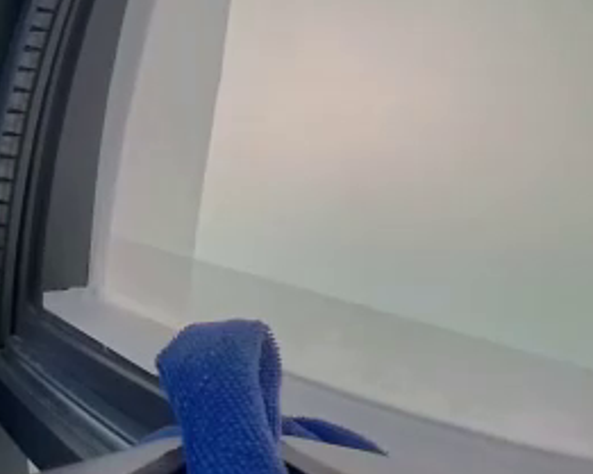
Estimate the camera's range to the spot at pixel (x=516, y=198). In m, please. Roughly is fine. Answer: 0.14 m.
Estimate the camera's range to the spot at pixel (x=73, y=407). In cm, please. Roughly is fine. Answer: 13 cm.
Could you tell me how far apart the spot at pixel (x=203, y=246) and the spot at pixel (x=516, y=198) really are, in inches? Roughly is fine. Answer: 6 in.
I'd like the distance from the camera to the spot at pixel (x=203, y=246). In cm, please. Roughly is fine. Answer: 19 cm.
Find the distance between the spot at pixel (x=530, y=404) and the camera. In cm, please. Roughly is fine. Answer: 12 cm.
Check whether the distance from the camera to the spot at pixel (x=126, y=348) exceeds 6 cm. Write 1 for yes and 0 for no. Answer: 1
